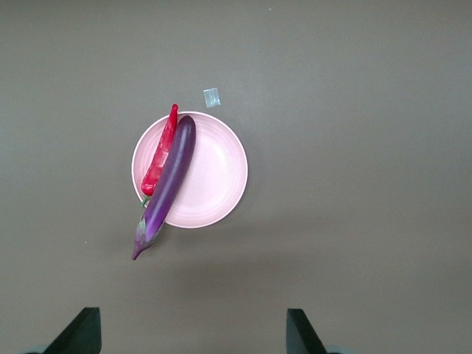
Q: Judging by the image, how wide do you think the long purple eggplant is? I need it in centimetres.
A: 3.4 cm
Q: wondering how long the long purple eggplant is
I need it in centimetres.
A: 23.4 cm
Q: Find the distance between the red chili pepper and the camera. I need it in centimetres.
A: 53.1 cm
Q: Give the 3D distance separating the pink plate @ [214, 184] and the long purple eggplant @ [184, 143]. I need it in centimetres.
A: 9.1 cm
